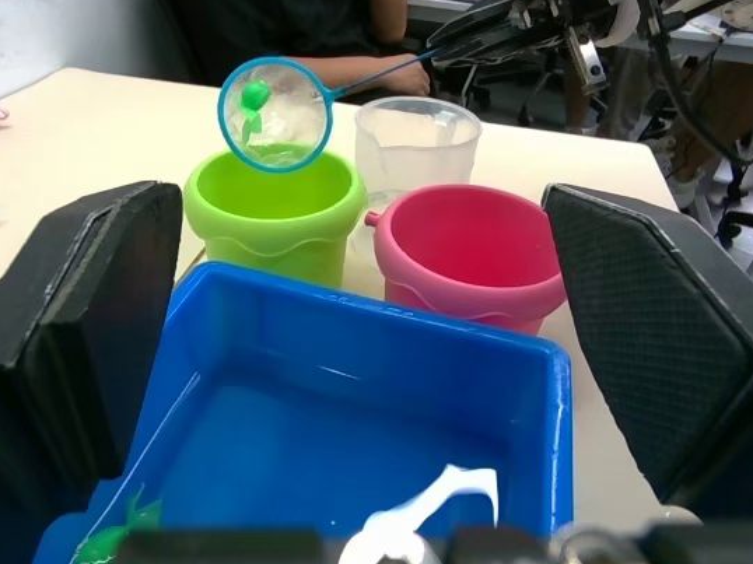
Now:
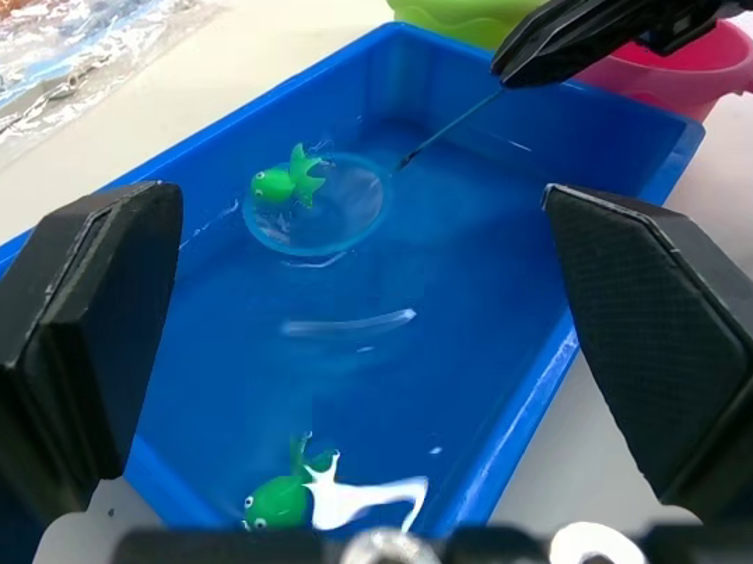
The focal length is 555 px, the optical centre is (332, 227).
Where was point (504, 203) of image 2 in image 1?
[376, 458]
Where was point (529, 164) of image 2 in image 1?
[390, 395]
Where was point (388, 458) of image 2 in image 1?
out of view
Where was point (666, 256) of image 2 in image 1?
on the gripper
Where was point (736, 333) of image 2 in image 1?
on the gripper
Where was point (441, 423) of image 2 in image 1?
out of view
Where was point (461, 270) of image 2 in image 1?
out of view
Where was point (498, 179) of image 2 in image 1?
[362, 422]
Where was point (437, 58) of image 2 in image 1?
[265, 298]
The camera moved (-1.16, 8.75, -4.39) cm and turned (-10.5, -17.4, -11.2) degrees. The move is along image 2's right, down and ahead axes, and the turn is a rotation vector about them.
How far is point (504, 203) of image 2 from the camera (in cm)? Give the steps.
In image 1: (376, 458)
Lens distortion: small
With the camera's turn undone = (376, 458) rotated by (10.5, 17.4, 11.2) degrees = (509, 376)
Shift in y = 376 - 203 = 173 px
Pixels from centre = 376 - 227 = 149 px
Depth = (focal length · move down - pixels from centre · move ahead) / shift = (555 · 8.75 - 149 · (-4.39)) / 173 = (4856.25 - (-654.11)) / 173 = 5510.36 / 173 = 31.9 cm
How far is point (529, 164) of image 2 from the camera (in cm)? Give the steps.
In image 1: (390, 395)
Lens distortion: small
With the camera's turn undone = (390, 395) rotated by (10.5, 17.4, 11.2) degrees = (539, 322)
Shift in y = 322 - 164 = 158 px
Pixels from centre = 322 - 227 = 95 px
Depth = (focal length · move down - pixels from centre · move ahead) / shift = (555 · 8.75 - 95 · (-4.39)) / 158 = (4856.25 - (-417.05)) / 158 = 5273.3 / 158 = 33.4 cm
